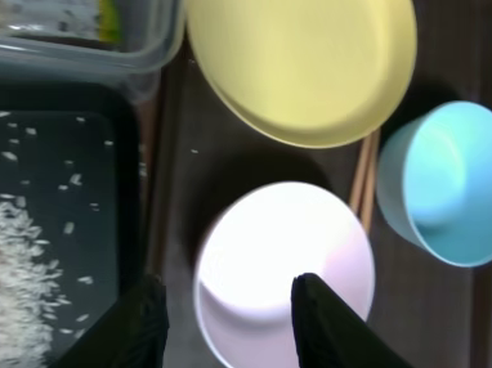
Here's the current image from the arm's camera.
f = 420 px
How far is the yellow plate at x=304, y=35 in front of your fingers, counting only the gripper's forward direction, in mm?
The yellow plate at x=304, y=35: 250 mm.
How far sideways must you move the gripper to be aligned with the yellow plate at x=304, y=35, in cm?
For the yellow plate at x=304, y=35: 5.9 cm to the right.
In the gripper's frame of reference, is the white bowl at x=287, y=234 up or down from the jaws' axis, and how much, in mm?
For the arm to point straight at the white bowl at x=287, y=234, its up/down shift in the gripper's own frame is 115 mm down.
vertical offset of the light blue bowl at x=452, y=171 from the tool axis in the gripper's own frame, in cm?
For the arm to point straight at the light blue bowl at x=452, y=171, its up/down shift in the gripper frame is 9.9 cm down.
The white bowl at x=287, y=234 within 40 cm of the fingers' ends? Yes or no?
yes
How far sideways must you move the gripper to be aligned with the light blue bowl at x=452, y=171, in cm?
About 19.0 cm to the right.
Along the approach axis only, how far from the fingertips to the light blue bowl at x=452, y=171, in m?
0.233 m or so.
